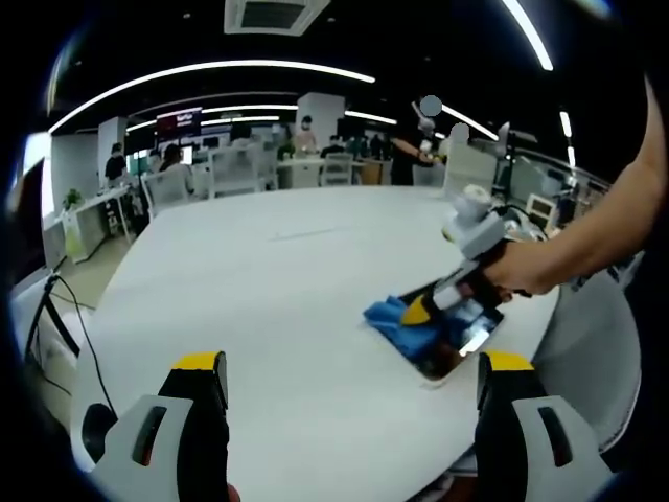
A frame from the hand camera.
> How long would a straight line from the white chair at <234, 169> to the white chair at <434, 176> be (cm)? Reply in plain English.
The actual distance between the white chair at <234, 169> and the white chair at <434, 176> is close to 174.6 cm.
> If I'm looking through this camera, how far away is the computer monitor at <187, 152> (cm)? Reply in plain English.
By my estimate, the computer monitor at <187, 152> is 206.4 cm from the camera.
